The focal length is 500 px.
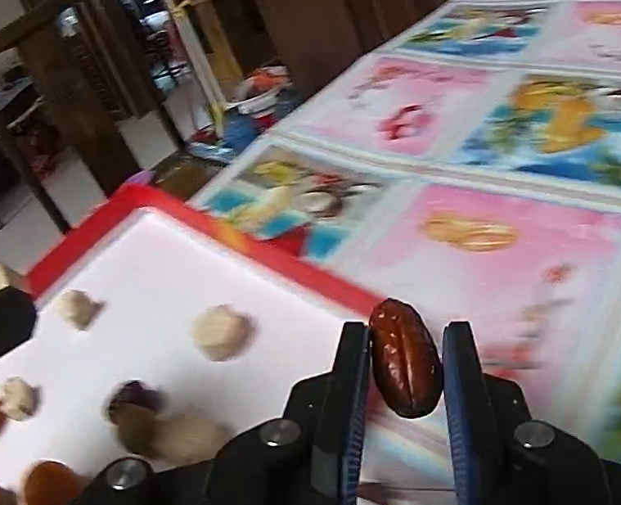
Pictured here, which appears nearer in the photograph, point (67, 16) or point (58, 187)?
point (58, 187)

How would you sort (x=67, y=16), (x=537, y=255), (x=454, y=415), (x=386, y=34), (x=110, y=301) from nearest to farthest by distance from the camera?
(x=454, y=415) < (x=537, y=255) < (x=110, y=301) < (x=386, y=34) < (x=67, y=16)

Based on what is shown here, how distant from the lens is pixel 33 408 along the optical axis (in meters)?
0.259

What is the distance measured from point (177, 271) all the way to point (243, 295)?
2.38 inches

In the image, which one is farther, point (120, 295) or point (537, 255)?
point (120, 295)

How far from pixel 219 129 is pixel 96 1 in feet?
6.461

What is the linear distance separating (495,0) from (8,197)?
4.050 m

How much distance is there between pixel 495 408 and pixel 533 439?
0.043 ft

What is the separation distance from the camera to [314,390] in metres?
0.098

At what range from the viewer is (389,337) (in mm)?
118

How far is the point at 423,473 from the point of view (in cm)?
17.0

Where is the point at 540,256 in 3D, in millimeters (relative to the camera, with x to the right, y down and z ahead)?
(107, 3, 220)

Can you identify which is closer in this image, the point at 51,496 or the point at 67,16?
the point at 51,496

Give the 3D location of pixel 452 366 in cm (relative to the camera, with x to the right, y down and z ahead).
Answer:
(2.9, 2.4, 10.2)

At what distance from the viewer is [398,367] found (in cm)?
11.3

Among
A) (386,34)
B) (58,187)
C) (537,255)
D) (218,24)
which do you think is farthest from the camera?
(58,187)

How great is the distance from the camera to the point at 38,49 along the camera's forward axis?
0.990 metres

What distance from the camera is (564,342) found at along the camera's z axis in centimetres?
18.2

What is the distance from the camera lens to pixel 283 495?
0.074 meters

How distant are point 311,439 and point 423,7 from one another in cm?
151.2

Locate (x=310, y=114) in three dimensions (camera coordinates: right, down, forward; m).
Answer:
(-0.002, -0.115, 0.411)

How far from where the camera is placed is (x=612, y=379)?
161 millimetres

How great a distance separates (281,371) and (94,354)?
0.423 feet
